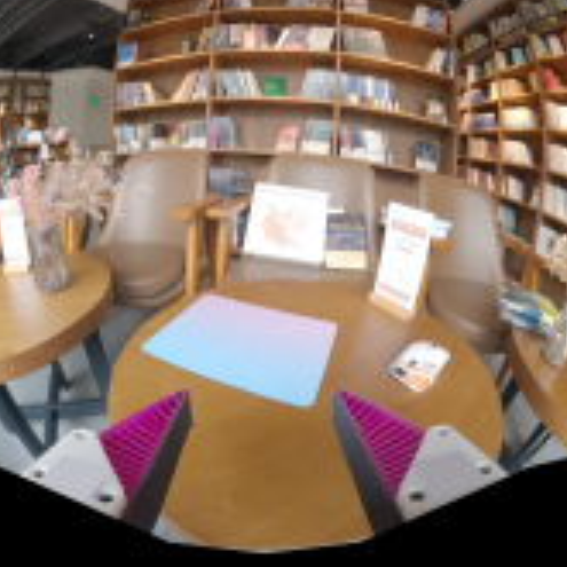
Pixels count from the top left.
measured depth of the round wooden table at pixel (293, 441) (metres) = 0.298
distance from camera to the light blue mouse mat at pixel (242, 345) (metres) = 0.449
the white sign at pixel (290, 225) depth value (metres) = 1.102
est. distance the light blue mouse mat at pixel (242, 345) to the small white mouse at pixel (420, 362) (metres) = 0.267
the tilted card stand at pixel (403, 259) depth (metres) = 0.555
the small white mouse at pixel (420, 362) depth (from camera) (metres) = 0.388
point (489, 152) rearward offset from point (176, 256) (metres) = 1.499
point (314, 451) depth value (metres) = 0.287
